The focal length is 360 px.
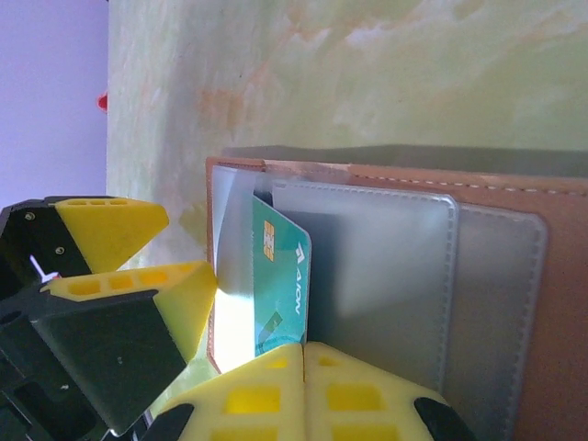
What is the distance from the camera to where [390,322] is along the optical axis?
8.7cm

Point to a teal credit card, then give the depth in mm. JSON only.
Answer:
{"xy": [280, 272], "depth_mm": 109}

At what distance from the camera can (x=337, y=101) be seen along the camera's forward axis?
10.6 centimetres

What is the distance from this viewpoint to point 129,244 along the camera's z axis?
23.0 centimetres

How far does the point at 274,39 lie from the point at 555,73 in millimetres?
102

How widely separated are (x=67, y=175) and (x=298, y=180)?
23.47 inches

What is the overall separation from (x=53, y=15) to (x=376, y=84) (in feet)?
2.13

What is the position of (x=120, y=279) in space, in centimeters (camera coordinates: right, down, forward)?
(-6.6, 2.2, 13.4)

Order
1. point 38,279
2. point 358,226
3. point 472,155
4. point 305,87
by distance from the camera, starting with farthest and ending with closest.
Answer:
point 38,279, point 305,87, point 358,226, point 472,155

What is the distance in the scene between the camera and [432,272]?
0.08 meters

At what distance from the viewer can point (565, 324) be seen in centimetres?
5.8

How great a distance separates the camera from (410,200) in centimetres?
8.1

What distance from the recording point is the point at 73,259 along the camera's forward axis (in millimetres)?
214

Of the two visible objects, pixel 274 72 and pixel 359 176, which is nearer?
pixel 359 176

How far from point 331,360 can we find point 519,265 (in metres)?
0.04

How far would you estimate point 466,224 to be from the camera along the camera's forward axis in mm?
72

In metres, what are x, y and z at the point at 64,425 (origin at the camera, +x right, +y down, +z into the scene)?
(-0.081, 0.072, 0.124)

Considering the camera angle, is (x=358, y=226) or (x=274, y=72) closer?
(x=358, y=226)

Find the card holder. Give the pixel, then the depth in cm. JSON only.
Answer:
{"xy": [551, 211], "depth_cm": 6.1}
